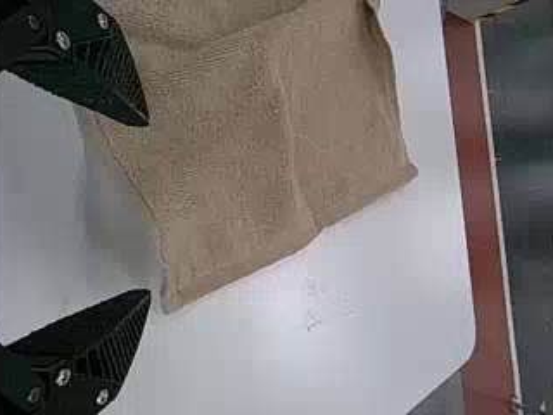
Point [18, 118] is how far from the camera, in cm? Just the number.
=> 20.9
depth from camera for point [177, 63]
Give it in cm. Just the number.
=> 26.1
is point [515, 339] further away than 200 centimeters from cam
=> Yes
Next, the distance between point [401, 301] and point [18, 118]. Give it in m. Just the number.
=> 0.385
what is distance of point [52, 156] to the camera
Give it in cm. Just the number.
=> 21.9
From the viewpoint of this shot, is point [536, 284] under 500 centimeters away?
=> Yes
